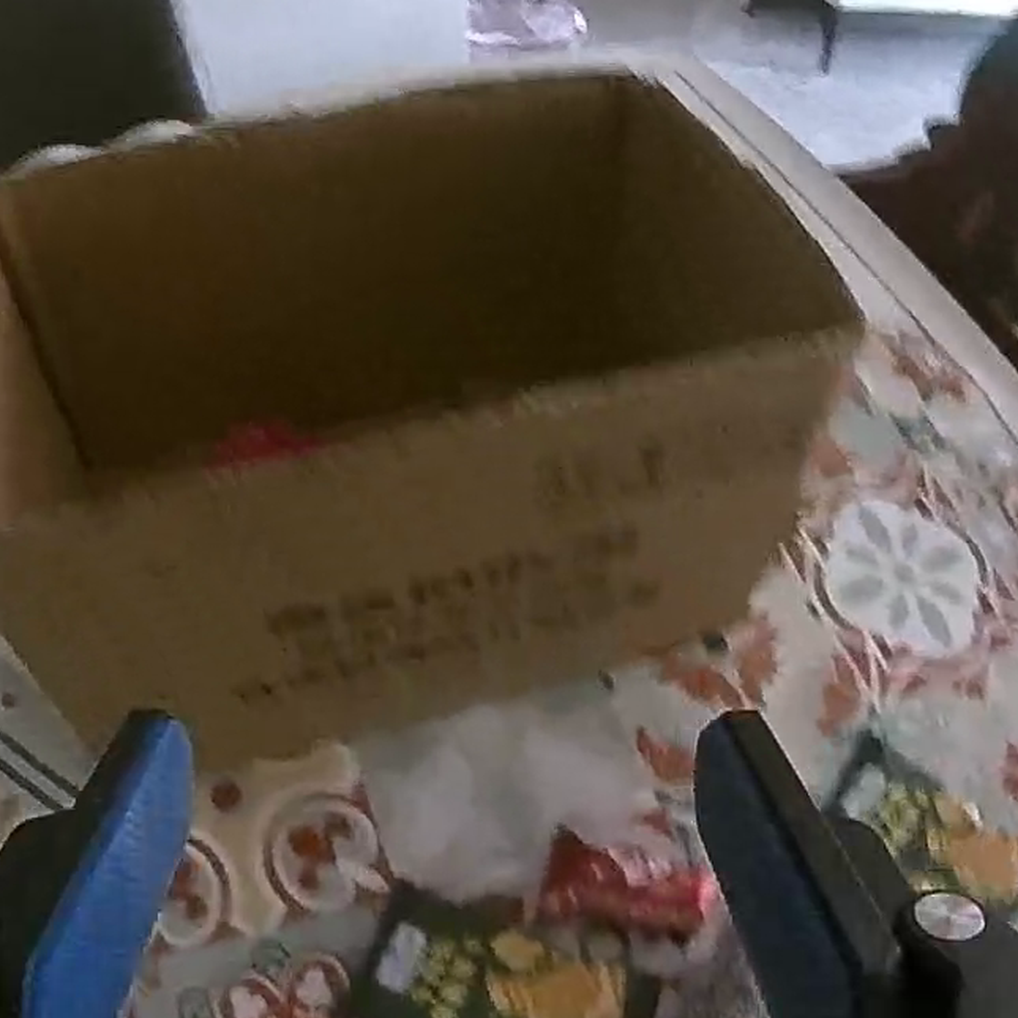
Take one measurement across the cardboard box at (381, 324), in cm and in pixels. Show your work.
Actual size: about 19.8 cm
Edges: (335, 109), (464, 704)
Size in the image = sqrt((464 - 335)^2 + (704 - 109)^2) = 609 px
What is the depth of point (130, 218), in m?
0.30
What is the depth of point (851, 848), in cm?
8.5
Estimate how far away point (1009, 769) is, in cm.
30.5
